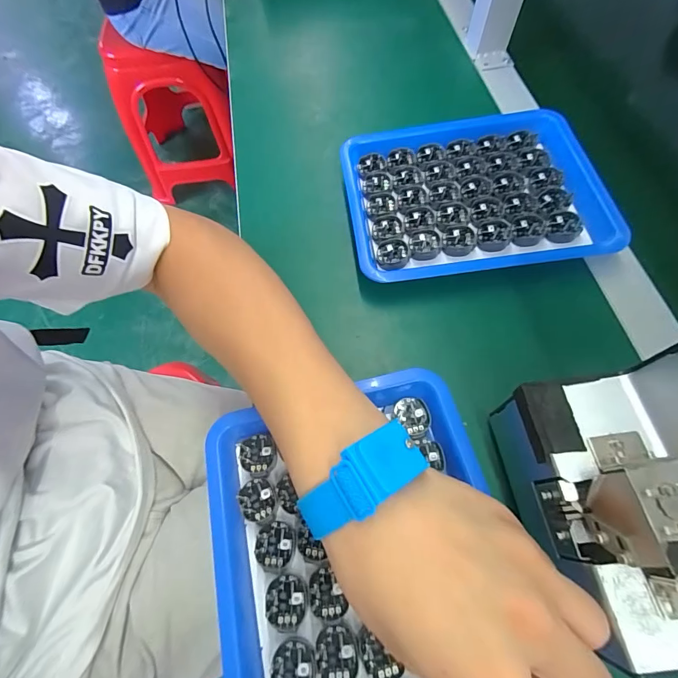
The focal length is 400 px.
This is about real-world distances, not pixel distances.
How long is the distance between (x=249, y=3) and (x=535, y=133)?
0.49m

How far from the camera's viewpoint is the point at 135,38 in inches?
36.37

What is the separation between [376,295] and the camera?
0.34m

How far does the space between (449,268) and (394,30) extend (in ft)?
1.25

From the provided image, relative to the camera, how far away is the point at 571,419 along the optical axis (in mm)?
218

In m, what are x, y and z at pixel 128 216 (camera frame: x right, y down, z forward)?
(-0.136, -0.080, 0.242)

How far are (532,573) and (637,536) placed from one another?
5.8 centimetres

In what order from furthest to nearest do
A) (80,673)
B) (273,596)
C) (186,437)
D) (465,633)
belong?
(186,437) > (80,673) > (273,596) > (465,633)

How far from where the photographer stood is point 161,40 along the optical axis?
0.90 metres

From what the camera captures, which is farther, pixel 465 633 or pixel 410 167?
pixel 410 167

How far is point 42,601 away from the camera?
308 mm

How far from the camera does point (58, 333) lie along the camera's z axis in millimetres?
483

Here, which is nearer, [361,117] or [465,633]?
[465,633]

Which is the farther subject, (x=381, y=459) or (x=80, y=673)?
(x=80, y=673)

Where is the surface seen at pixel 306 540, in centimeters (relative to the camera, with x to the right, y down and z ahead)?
(-2.2, 12.7, 26.2)

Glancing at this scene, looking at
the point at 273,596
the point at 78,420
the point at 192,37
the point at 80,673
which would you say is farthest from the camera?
the point at 192,37

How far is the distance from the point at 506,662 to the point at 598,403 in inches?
5.13

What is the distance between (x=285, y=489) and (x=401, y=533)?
11.6cm

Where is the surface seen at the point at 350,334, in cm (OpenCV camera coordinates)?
(0.9, -0.6, 32.9)

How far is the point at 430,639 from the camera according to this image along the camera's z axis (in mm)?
161

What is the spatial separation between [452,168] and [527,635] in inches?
13.91

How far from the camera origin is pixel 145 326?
3.815ft

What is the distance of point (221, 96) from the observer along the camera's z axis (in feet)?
3.31
